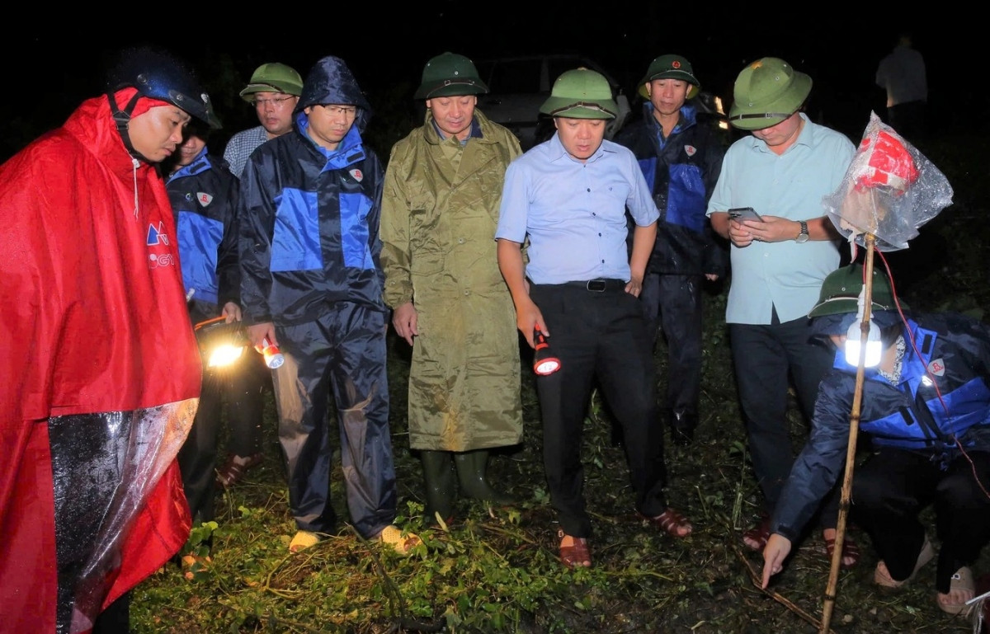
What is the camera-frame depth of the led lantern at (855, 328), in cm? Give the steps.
Edges: (864, 284), (858, 365)
Physical span across the view ≈ 26.3 cm
Span in the image = √((864 - 858)² + (365 - 284)²) = 81 px
Focal length ≈ 870 px
Distance = focal length · physical span / span in the image = 870 · 26.3 / 81 = 282.5 cm
